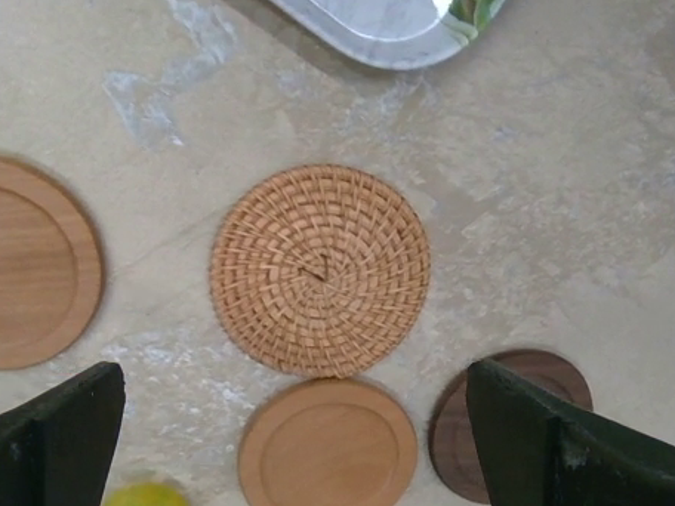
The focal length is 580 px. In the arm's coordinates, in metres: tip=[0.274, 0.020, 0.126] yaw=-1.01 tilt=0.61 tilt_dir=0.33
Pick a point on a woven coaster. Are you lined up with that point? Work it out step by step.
Woven coaster: at (320, 275)
Where the gripper would land if lowered vertically: (256, 271)
Error right in the image ≈ 0.028 m
Error up in the image ≈ -0.004 m
Image right, in the arm's axes = (cos(yaw), sin(yaw)) = (cos(-1.01), sin(-1.01)) = (0.532, -0.847)
Image up, in the arm's axes = (-sin(yaw), cos(yaw)) = (0.847, 0.532)
Move = error right × image right + error up × image up = 0.028 × (0.532, -0.847) + (-0.004) × (0.847, 0.532) = (0.012, -0.026) m
New position = tip + move = (0.274, 0.020) + (0.012, -0.026) = (0.286, -0.006) m
Length of the move = √(0.012² + (-0.026)²) = 0.029 m
Lined up (within 0.02 m)? 0.029 ≥ 0.02, so no
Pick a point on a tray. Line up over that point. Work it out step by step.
Tray: at (395, 6)
Where the gripper would land if lowered vertically: (256, 271)
Error right in the image ≈ 0.058 m
Error up in the image ≈ 0.105 m
Image right, in the arm's axes = (cos(yaw), sin(yaw)) = (cos(-1.01), sin(-1.01)) = (0.532, -0.847)
Image up, in the arm's axes = (-sin(yaw), cos(yaw)) = (0.847, 0.532)
Move = error right × image right + error up × image up = 0.058 × (0.532, -0.847) + 0.105 × (0.847, 0.532) = (0.120, 0.007) m
New position = tip + move = (0.274, 0.020) + (0.120, 0.007) = (0.394, 0.027) m
Length of the move = √(0.120² + 0.007²) = 0.120 m
Already lined up (within 0.02 m)? 0.120 ≥ 0.02, so no
